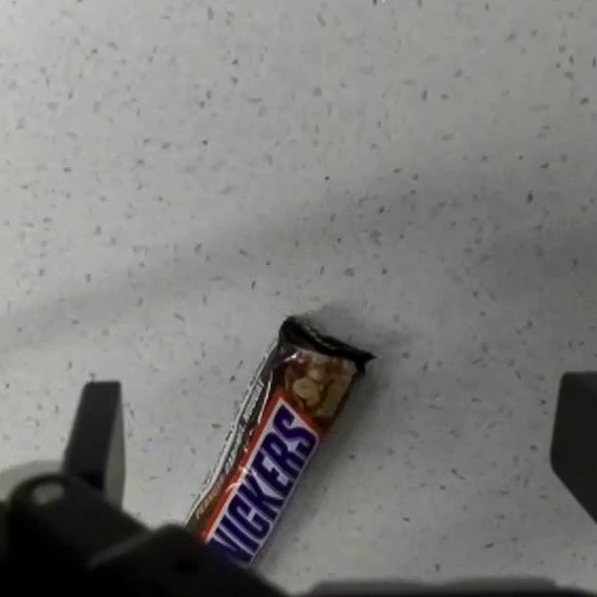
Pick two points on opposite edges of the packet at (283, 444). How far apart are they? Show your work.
Actual span: about 2.8 cm
Opposite edges: (238, 418), (309, 460)
Apparent span = sqrt((309 - 238)^2 + (460 - 418)^2) = 82 px
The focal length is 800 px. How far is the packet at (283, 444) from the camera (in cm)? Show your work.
Distance = focal length * actual span / apparent span = 800 * 2.8 / 82 = 27.3 cm
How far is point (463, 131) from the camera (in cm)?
26.6
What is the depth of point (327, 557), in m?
0.317
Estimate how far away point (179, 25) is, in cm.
25.8
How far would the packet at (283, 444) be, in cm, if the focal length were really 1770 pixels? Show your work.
Distance = focal length * actual span / apparent span = 1770 * 2.8 / 82 = 60.4 cm
